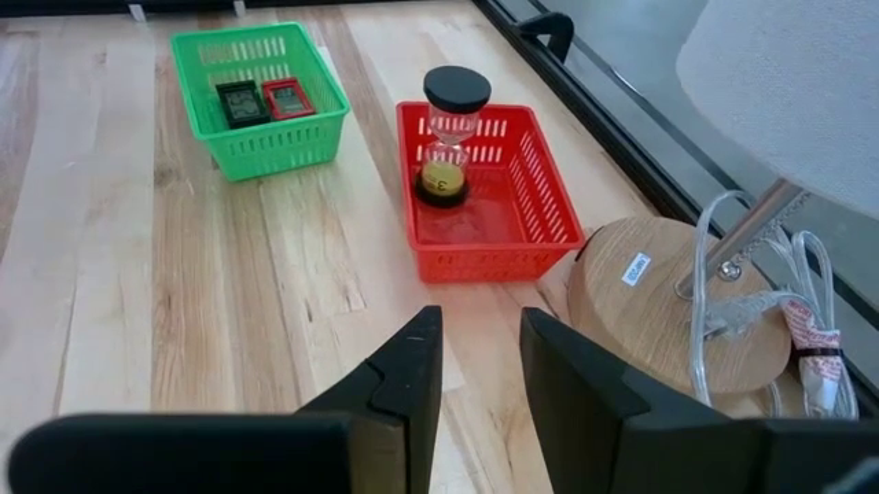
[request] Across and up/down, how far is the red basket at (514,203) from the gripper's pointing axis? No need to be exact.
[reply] right: 5 cm, down: 4 cm
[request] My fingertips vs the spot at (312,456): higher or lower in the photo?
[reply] higher
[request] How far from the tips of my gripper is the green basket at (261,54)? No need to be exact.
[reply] roughly 41 cm
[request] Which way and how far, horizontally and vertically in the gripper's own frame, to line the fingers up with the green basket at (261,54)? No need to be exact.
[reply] left: 18 cm, up: 8 cm
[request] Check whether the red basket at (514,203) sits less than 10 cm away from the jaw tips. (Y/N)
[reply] N
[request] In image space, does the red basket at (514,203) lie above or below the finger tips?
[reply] above
